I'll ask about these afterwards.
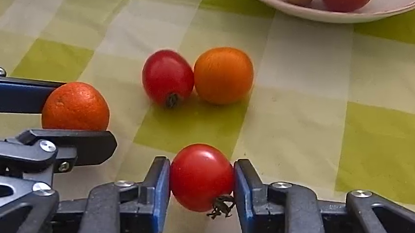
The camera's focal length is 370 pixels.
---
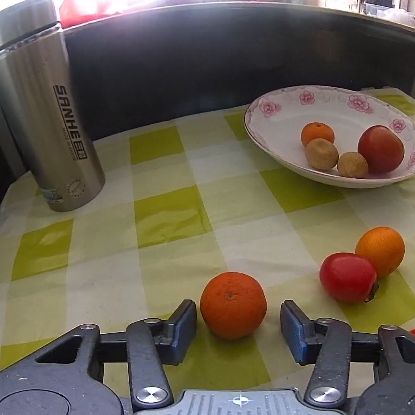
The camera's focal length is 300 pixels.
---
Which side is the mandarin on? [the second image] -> Right.
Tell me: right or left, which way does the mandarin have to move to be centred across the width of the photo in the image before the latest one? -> Right.
